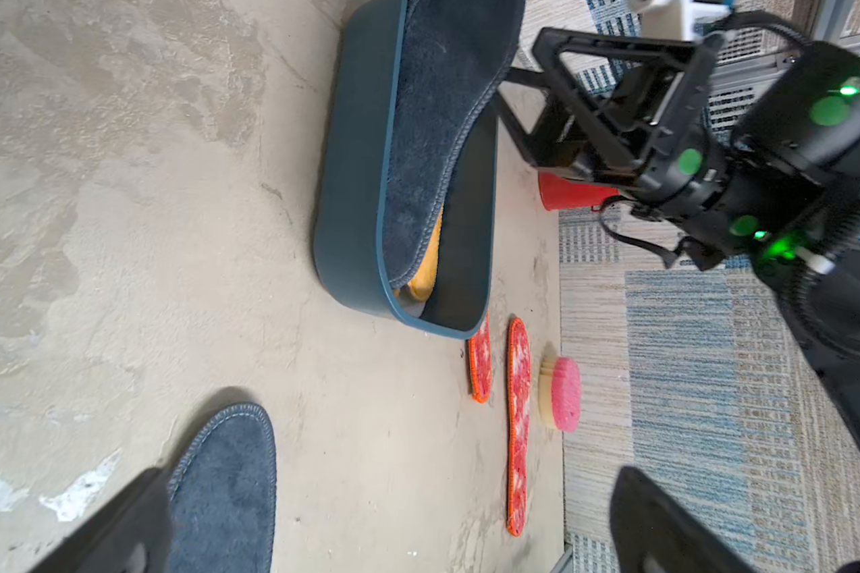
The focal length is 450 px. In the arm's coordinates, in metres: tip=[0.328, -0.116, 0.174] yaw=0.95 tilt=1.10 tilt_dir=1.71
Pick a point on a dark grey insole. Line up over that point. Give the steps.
Dark grey insole: pixel (441, 116)
Spot straight below the gripper: (74, 408)
Error right in the image ≈ 0.180 m
Error up in the image ≈ 0.166 m
Image right, in the arm's axes = (cos(yaw), sin(yaw)) = (cos(0.95), sin(0.95)) = (0.582, 0.813)
Image up, in the arm's axes = (-sin(yaw), cos(yaw)) = (-0.813, 0.582)
Move = error right × image right + error up × image up = 0.180 × (0.582, 0.813) + 0.166 × (-0.813, 0.582) = (-0.030, 0.243) m
Goal = tip + move = (0.328, -0.116) + (-0.030, 0.243) = (0.298, 0.127) m
Length of the move = √((-0.030)² + 0.243²) = 0.245 m
Lined up before the move (within 0.02 m)? 0.245 ≥ 0.02, so no
